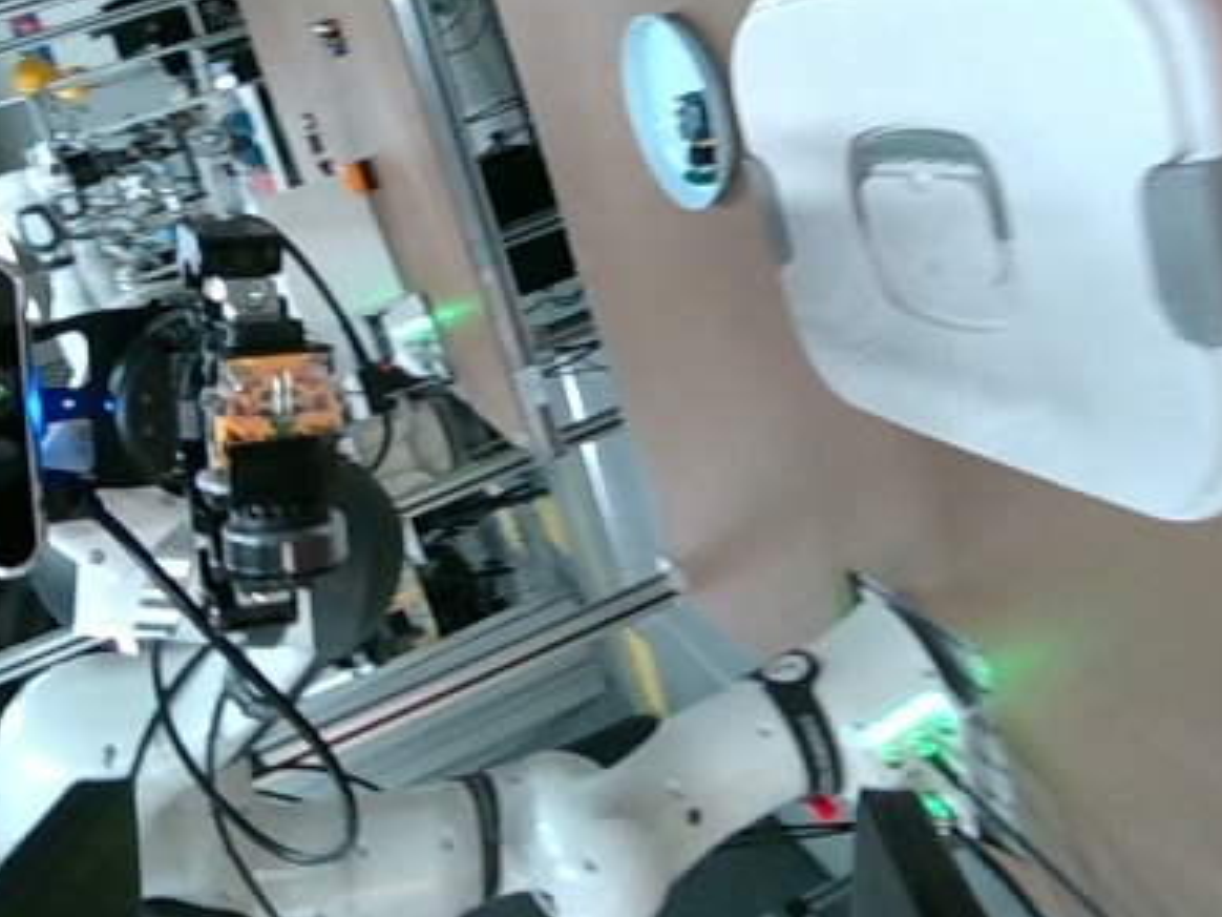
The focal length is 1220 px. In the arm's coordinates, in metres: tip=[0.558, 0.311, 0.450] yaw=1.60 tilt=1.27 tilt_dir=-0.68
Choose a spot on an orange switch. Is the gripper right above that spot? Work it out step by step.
Orange switch: at (266, 404)
Where the gripper would land: right of the image
Offset right in the image ≈ -0.179 m
Offset up in the image ≈ -0.125 m
Image right, in the arm's axes = (cos(yaw), sin(yaw)) = (cos(1.60), sin(1.60)) = (-0.029, 1.000)
Image up, in the arm's axes = (-sin(yaw), cos(yaw)) = (-1.000, -0.029)
Move = offset right × image right + offset up × image up = -0.179 × (-0.029, 1.000) + (-0.125) × (-1.000, -0.029) = (0.130, -0.175) m
Goal = tip + move = (0.558, 0.311) + (0.130, -0.175) = (0.688, 0.136) m
Distance to move = √(0.130² + (-0.175)²) = 0.218 m
Lined up (within 0.02 m)? 0.218 ≥ 0.02, so no
